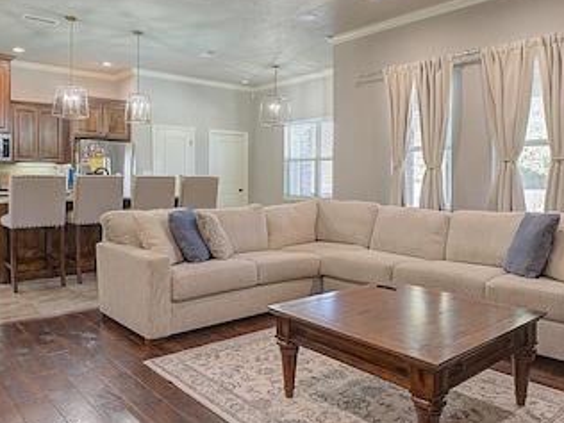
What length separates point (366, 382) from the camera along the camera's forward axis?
110 inches

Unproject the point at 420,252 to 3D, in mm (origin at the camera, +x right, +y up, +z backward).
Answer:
(1251, -358, -4306)

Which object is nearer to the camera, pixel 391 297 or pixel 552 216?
pixel 391 297

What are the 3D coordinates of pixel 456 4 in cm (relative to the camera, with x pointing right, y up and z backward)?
(187, 222, -496)

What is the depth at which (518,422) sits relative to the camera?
2.36 meters

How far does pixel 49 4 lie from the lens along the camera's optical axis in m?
5.15

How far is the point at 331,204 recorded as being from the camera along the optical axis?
5.25 m

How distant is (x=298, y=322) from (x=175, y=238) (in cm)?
172

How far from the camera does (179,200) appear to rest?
19.2 ft

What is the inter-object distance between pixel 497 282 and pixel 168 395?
7.27ft

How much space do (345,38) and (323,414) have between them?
16.6ft

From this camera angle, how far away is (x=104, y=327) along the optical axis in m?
3.90

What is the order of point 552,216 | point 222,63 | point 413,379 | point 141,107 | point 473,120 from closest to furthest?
point 413,379 → point 552,216 → point 473,120 → point 141,107 → point 222,63

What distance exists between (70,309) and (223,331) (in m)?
1.55

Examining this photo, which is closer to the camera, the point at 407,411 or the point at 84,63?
the point at 407,411

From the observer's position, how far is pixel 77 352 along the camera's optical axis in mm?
3356

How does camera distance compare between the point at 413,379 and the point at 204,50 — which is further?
the point at 204,50

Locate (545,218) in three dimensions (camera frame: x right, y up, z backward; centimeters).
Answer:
(191, -4, -342)

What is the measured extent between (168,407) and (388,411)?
112 centimetres

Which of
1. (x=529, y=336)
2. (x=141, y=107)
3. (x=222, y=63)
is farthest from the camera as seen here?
(x=222, y=63)

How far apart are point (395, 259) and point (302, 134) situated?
5.06 m

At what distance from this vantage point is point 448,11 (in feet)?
16.6

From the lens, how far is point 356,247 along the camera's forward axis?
4819 millimetres
